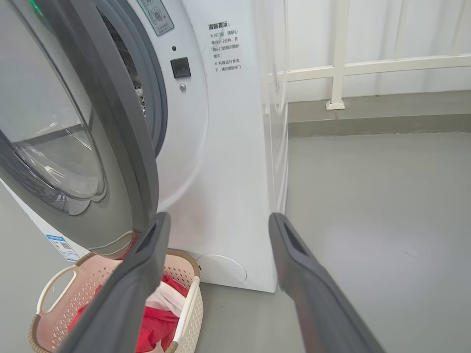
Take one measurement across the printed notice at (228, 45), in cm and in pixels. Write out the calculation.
Physical size ≈ 3.1 cm
Edge pixels: (211, 48), (239, 44)
Size in the image = sqrt((239 - 211)^2 + (48 - 44)^2) = 28 px
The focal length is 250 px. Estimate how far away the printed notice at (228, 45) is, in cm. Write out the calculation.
Distance from the camera = focal length * physical size / size in the image = 250 * 3.1 / 28 = 27.7 cm
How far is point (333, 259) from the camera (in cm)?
60.7
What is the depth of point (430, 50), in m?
0.961
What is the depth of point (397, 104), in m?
1.054
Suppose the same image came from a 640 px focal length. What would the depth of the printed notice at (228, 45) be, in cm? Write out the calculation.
Distance from the camera = focal length * physical size / size in the image = 640 * 3.1 / 28 = 70.9 cm
